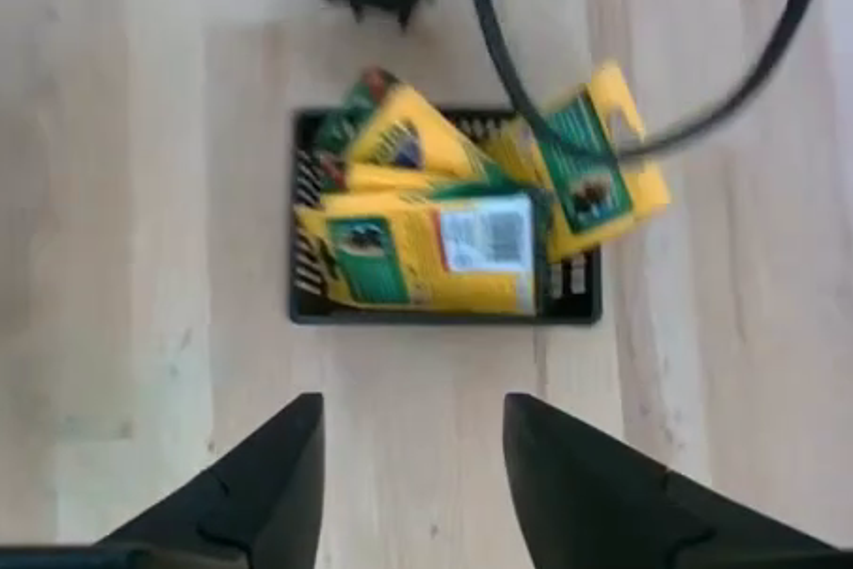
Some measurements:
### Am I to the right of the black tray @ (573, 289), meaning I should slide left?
nope

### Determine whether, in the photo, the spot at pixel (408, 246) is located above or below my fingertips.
above

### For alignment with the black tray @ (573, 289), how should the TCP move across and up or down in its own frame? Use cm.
right: 10.7, then down: 4.7

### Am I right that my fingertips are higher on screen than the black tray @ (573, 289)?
nope

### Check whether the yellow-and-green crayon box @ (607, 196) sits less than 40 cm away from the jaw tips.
yep

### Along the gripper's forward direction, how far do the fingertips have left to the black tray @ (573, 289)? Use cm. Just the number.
21.7

